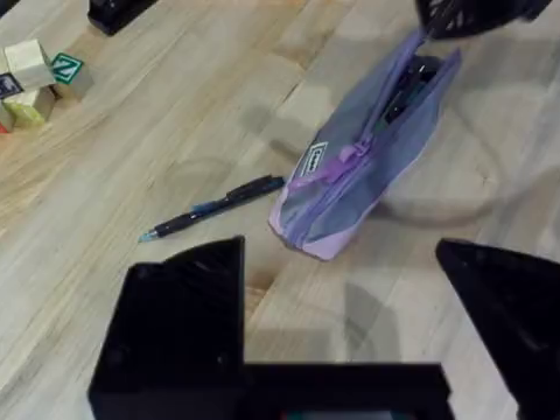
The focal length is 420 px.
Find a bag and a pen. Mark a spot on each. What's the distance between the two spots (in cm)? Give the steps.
Bag: pixel (364, 147), depth ≈ 30.9 cm
Pen: pixel (266, 184), depth ≈ 40.0 cm
Gap across the image ≈ 7.0 cm
Depth gap = 40.0 − 30.9 = 9.1 cm
Distance = √(gap across the image² + depth gap²) = √(7.0² + 9.1²) = 11.5 cm
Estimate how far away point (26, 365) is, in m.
0.349
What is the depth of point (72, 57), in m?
0.416
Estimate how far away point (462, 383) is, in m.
0.354
